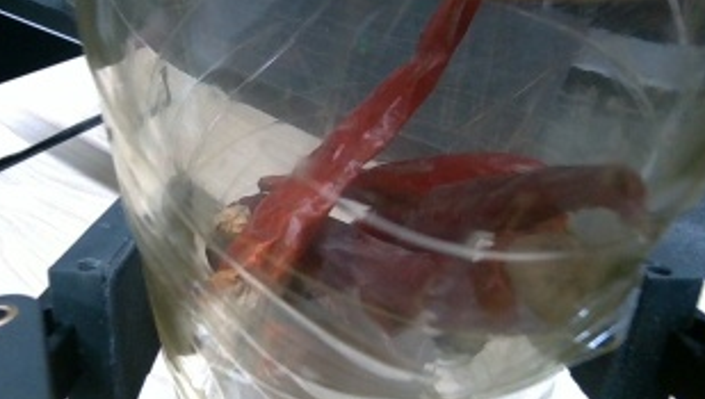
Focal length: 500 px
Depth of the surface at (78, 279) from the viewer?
Depth: 7 centimeters.
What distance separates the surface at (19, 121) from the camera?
It's roughly 54 centimeters from the lens.
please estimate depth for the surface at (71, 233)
I'd estimate 41 centimeters.
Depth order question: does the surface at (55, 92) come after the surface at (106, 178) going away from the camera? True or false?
True.
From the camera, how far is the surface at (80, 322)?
Maybe 7 centimeters.
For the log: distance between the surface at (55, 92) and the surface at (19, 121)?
About 8 centimeters apart.
